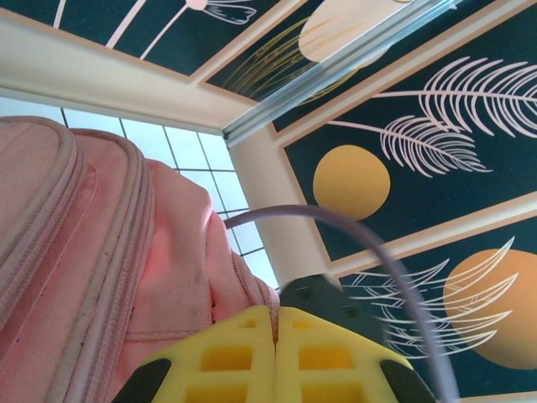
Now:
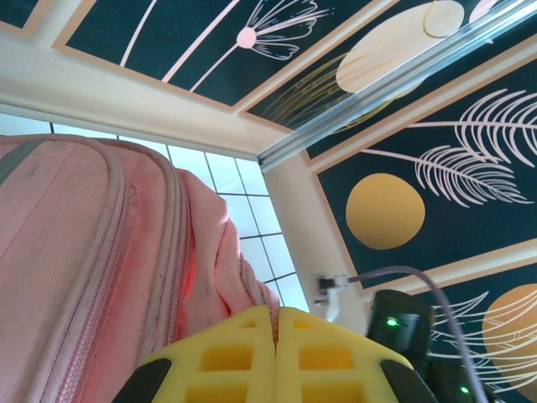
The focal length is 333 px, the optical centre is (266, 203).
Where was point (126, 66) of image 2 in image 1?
[61, 28]
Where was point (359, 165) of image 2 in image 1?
[325, 138]
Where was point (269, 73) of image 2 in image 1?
[226, 39]
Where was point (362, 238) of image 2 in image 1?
[329, 211]
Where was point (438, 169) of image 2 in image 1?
[403, 139]
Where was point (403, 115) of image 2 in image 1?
[368, 85]
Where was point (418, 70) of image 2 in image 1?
[383, 37]
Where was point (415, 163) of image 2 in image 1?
[380, 134]
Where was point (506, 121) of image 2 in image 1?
[468, 89]
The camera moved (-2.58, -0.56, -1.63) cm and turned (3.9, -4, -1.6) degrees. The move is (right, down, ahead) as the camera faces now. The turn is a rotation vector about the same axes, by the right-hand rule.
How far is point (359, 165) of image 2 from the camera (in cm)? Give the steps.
In image 1: (325, 138)
Lens distortion: small
Corrected for the turn = (325, 138) rotated by (-3.9, 4, 1.6) degrees = (350, 162)
Shift in x = 350 - 359 = -9 px, too small to triangulate
Depth by eye ≈ 80.6 cm
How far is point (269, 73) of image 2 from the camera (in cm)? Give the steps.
In image 1: (226, 39)
Lens distortion: small
Corrected for the turn = (226, 39) rotated by (-3.9, 4, 1.6) degrees = (254, 66)
Shift in x = 254 - 269 = -15 px
Pixels from centre = 254 - 266 = -12 px
Depth = (focal length * move right - pixels from centre * move ahead) / shift = (333 * (-2.58) - (-12) * (-1.63)) / (-15) = (-859.14 - 19.56) / (-15) = -878.7 / (-15) = 58.6 cm
